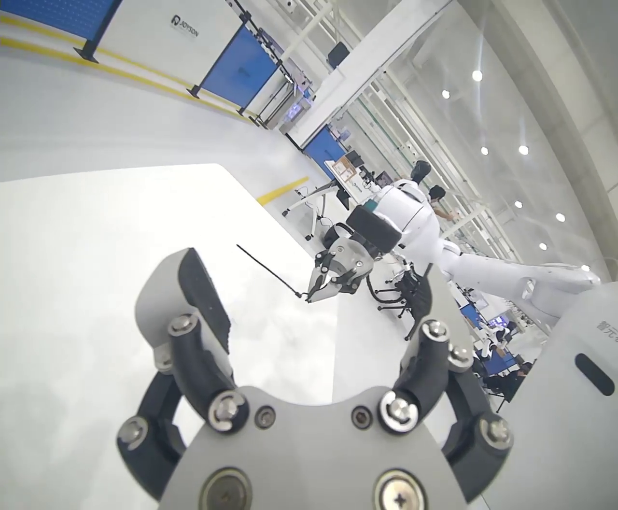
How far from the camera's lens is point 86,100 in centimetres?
139.3

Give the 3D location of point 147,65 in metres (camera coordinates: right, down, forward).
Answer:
(-1.639, -1.854, 2.101)

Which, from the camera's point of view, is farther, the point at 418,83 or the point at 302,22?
the point at 418,83

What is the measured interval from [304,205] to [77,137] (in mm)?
2457

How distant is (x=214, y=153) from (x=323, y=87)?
3223 mm

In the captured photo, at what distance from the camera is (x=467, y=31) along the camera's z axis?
346.8 centimetres

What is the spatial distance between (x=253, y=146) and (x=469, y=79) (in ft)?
13.907

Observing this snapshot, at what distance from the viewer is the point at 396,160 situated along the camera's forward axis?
18.194ft

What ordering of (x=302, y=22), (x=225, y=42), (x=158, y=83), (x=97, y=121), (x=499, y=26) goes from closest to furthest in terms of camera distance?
(x=97, y=121) → (x=158, y=83) → (x=225, y=42) → (x=499, y=26) → (x=302, y=22)

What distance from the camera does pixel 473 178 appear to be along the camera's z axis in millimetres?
5115

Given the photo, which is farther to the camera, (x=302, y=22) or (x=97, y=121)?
(x=302, y=22)

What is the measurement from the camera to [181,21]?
6.475 feet

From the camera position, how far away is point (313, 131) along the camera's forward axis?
481.0 cm

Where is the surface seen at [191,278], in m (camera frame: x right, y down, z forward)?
(-0.051, 0.010, 0.094)

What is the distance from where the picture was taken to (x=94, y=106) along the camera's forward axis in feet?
4.667

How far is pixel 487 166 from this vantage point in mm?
4971

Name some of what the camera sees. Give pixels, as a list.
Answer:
- zip tie (268, 271)

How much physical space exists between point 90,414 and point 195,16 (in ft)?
10.434
